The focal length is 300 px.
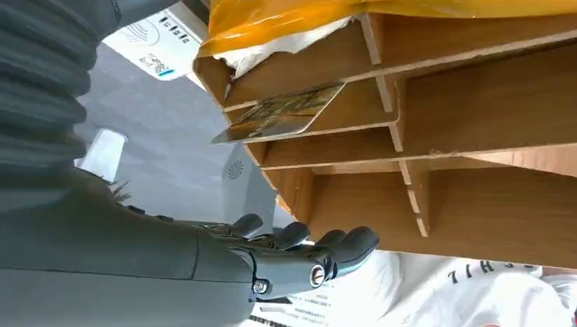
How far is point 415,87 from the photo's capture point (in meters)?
0.17

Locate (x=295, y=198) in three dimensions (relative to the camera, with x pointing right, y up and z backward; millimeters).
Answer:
(6, -29, -254)

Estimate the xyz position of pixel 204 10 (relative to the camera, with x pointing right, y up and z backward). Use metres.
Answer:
(-0.058, 0.106, -0.209)

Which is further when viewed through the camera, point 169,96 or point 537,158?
point 169,96

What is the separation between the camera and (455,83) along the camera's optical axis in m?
0.16

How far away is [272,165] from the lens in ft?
0.70

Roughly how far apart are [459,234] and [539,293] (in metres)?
0.67

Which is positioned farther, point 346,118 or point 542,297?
point 542,297

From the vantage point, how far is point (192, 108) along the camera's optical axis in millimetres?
1994

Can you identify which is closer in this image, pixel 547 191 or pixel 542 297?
pixel 547 191

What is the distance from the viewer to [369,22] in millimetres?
124

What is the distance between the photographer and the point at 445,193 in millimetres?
213

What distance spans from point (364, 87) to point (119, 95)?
224.5 centimetres

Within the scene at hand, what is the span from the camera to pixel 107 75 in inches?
71.40

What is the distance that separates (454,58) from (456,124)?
4.4 cm

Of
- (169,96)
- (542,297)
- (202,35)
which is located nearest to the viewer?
(202,35)

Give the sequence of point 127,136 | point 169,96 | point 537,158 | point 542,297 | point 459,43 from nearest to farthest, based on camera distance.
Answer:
point 459,43
point 537,158
point 542,297
point 169,96
point 127,136

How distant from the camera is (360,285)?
0.64m

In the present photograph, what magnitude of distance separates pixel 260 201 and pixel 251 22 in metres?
1.20

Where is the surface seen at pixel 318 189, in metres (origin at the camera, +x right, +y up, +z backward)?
(0.027, -0.023, -0.271)

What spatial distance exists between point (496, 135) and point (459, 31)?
0.05 metres

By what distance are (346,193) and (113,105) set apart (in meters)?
2.39

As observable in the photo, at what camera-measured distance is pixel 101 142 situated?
266.1cm
